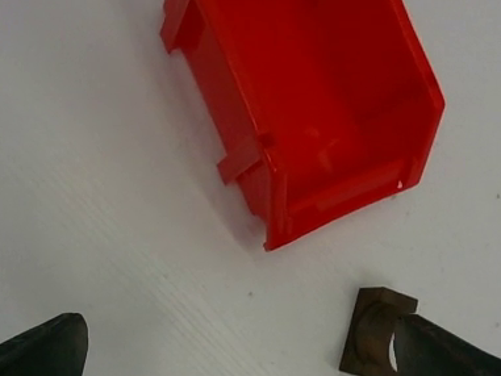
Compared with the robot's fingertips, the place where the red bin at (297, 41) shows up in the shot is higher.
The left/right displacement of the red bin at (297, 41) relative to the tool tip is 3.4cm to the right.
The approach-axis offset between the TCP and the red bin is 27.2cm.
